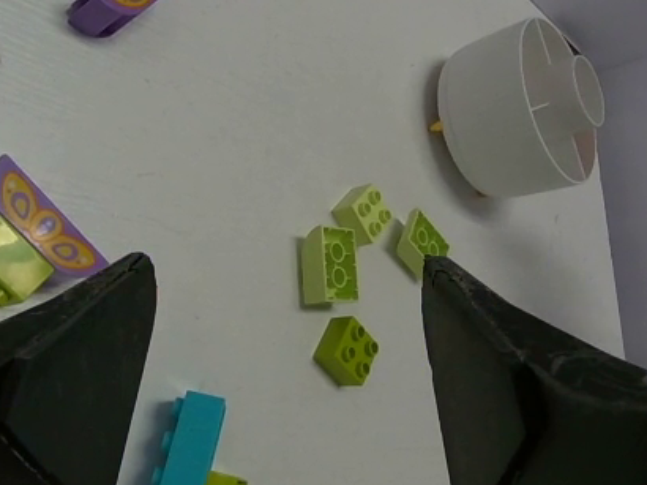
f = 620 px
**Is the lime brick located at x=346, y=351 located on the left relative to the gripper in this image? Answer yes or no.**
No

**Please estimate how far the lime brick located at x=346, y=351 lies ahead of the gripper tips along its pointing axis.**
~8.8 cm

